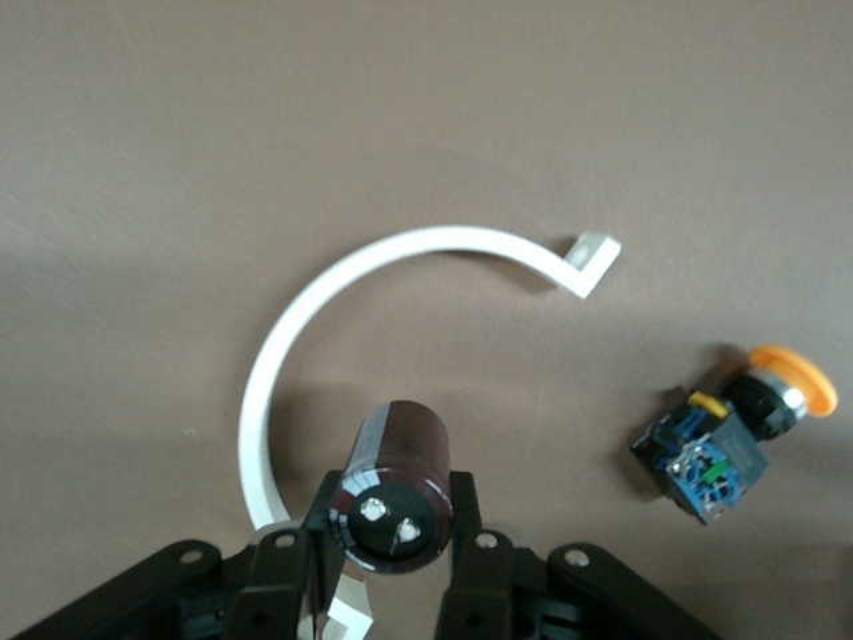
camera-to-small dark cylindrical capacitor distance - 123mm
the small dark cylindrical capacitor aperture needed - 26mm
